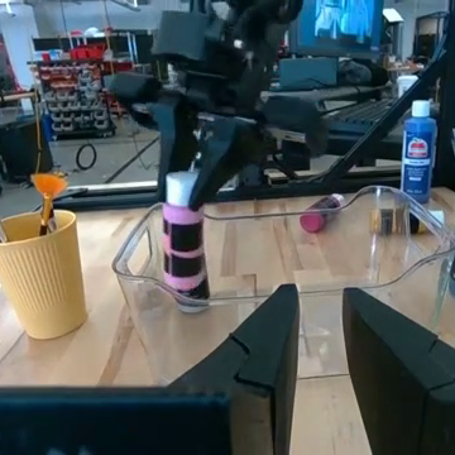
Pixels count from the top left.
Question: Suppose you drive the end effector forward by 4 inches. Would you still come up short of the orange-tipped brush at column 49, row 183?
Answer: yes

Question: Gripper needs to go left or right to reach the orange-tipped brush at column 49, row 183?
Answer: left

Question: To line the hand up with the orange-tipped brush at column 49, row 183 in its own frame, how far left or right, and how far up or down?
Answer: left: 8.6 inches, down: 1.1 inches

